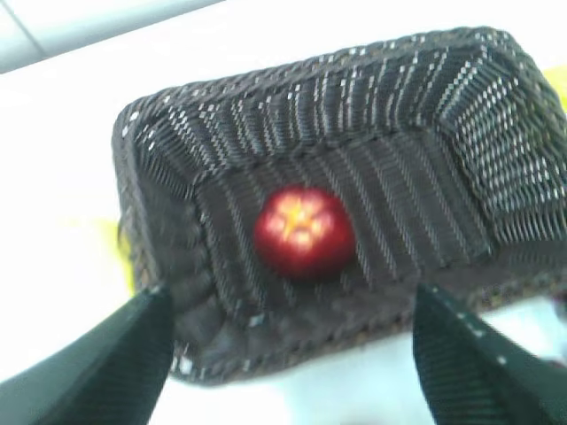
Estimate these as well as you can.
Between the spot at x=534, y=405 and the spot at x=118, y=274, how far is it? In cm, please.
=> Around 31.5 centimetres.
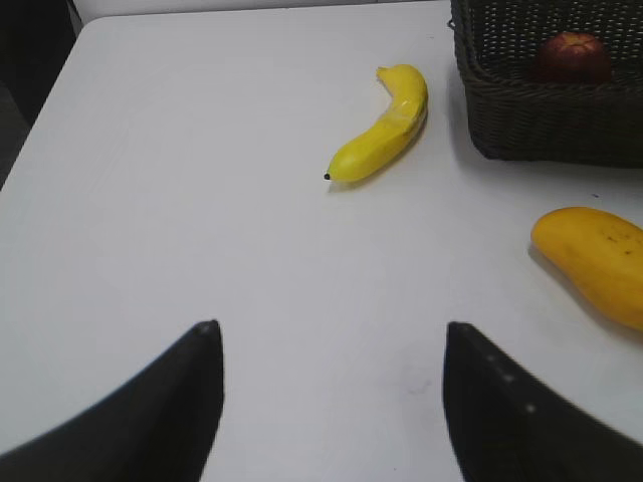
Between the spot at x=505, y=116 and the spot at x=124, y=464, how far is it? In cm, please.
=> Around 39.4 centimetres.
